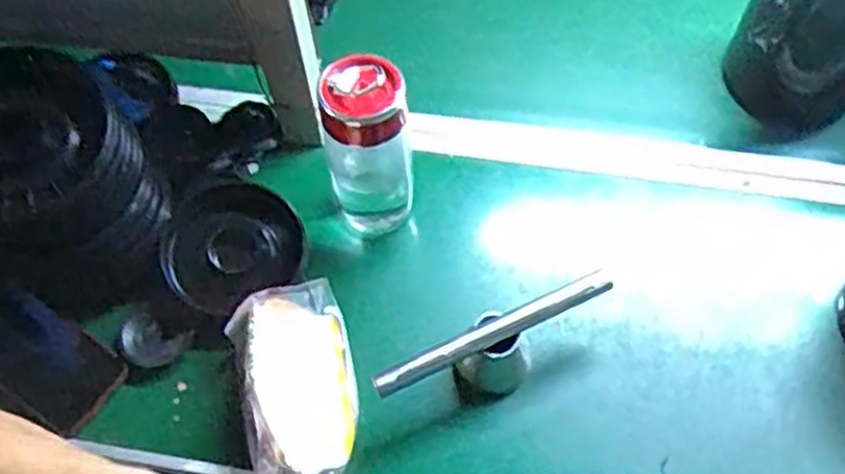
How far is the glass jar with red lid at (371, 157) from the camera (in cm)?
64.6
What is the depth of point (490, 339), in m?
0.602
